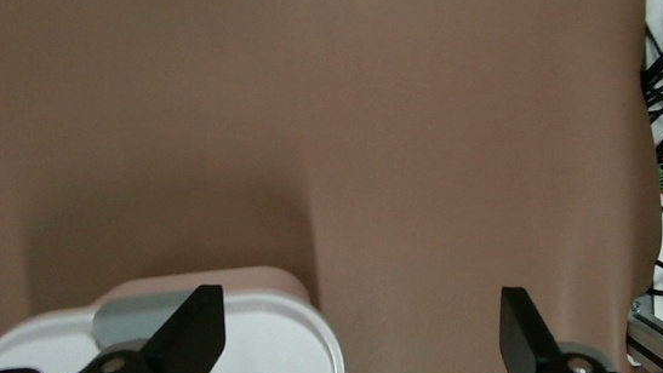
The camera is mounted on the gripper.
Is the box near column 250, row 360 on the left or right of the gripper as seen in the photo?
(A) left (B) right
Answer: (A)
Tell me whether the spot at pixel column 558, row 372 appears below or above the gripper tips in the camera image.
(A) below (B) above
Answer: (A)
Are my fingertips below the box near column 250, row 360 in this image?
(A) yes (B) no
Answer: (B)
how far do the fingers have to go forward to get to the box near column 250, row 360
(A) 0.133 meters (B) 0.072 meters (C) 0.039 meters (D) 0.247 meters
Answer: (A)
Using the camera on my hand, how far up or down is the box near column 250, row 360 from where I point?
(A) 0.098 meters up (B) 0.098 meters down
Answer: (B)
